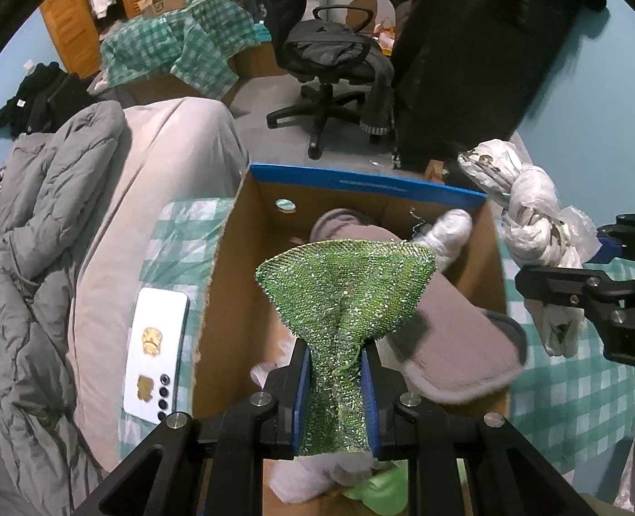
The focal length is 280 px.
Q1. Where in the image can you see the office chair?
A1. (x=330, y=64)

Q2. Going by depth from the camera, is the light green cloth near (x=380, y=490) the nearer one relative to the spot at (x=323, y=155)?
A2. yes

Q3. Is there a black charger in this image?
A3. no

